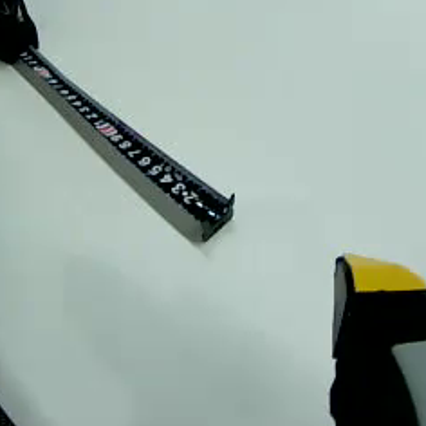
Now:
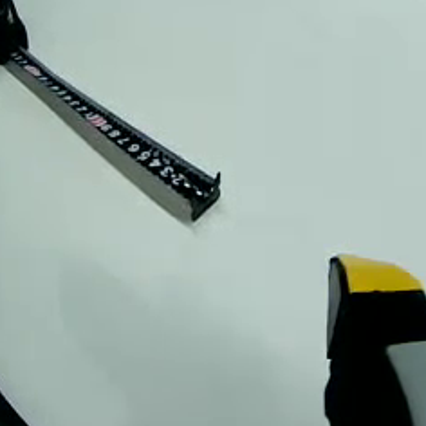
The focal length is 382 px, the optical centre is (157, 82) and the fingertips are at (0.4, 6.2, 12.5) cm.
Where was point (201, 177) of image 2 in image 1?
[214, 197]
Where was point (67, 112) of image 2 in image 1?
[77, 119]
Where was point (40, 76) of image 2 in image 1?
[50, 78]
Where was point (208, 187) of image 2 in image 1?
[221, 207]
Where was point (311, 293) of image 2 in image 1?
[318, 296]
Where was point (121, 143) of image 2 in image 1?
[132, 155]
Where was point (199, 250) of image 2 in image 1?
[209, 268]
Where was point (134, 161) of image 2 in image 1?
[144, 176]
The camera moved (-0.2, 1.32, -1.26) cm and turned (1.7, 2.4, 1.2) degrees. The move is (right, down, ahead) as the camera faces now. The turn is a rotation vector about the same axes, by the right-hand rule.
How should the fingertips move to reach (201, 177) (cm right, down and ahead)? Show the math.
Same point in image 1: (214, 197)
Lens distortion: small
With the camera's turn undone = (214, 197) rotated by (-1.7, -2.4, -1.2) degrees = (201, 208)
Parallax in y = 208 - 177 = 31 px
Pixels from centre = 208 - 82 = 126 px
Depth = (focal length * move down - pixels from centre * move ahead) / parallax = (382 * 1.32 - 126 * (-1.26)) / 31 = (504.24 - (-158.76)) / 31 = 663 / 31 = 21.4 cm
Right of the camera: about 2.5 cm
Down from the camera: about 5.5 cm
From the fingertips = (right, down, depth) - fingertips = (2.5, 5.5, 21.4) - (0.4, 6.2, 12.5) = (2.1, -0.7, 8.9) cm
Between the fingers? no
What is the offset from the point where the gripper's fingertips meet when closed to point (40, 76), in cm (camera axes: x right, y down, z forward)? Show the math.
Same point in image 1: (50, 78)
Lens distortion: small
With the camera's turn undone = (50, 78) rotated by (-1.7, -2.4, -1.2) degrees = (33, 92)
Parallax in y = 92 - 76 = 16 px
Pixels from centre = 92 - 82 = 10 px
Depth = (focal length * move down - pixels from centre * move ahead) / parallax = (382 * 1.32 - 10 * (-1.26)) / 16 = (504.24 - (-12.6)) / 16 = 516.84 / 16 = 32.3 cm
Right of the camera: about -10.2 cm
Down from the camera: about -0.5 cm
From the fingertips = (right, down, depth) - fingertips = (-10.2, -0.5, 32.3) - (0.4, 6.2, 12.5) = (-10.6, -6.7, 19.8) cm
Between the fingers? no
